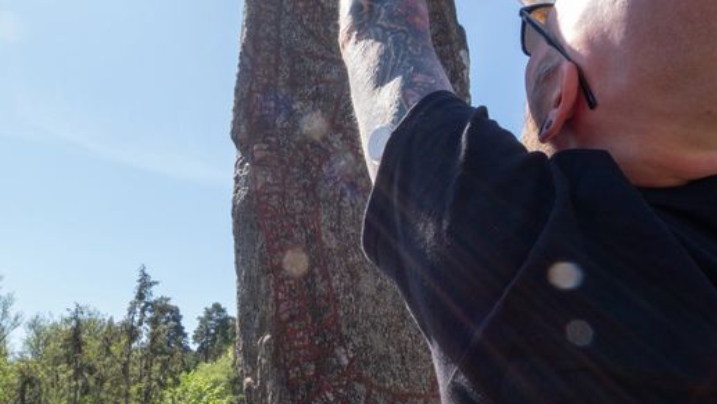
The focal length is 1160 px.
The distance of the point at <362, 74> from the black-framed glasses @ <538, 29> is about 5.6 in.
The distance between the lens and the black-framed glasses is 35.5 in.
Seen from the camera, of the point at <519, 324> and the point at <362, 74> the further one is the point at <362, 74>.
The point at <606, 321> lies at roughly 29.1 in from the camera.
